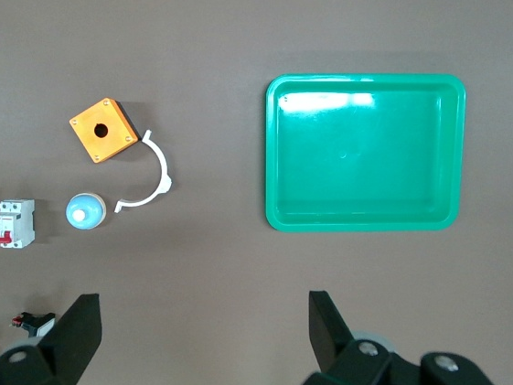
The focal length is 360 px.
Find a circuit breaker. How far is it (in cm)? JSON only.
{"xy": [11, 225], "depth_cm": 55.8}
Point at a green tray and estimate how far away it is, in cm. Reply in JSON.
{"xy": [365, 145], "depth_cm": 61.4}
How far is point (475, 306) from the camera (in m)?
0.646
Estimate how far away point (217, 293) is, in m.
0.640
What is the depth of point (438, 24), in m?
0.594
